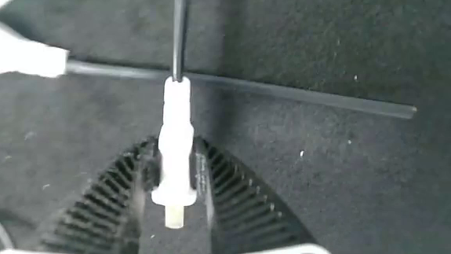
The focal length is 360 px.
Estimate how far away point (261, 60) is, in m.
0.13
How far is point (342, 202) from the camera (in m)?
0.16
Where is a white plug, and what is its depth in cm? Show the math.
Location: (174, 193)
Edges: (173, 81), (173, 228)
Size in the image = 228 - 81 = 147 px
Real size ≈ 5.3 cm
Depth = focal length · real size / size in the image = 360 · 5.3 / 147 = 13.0 cm
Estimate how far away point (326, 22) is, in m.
0.12
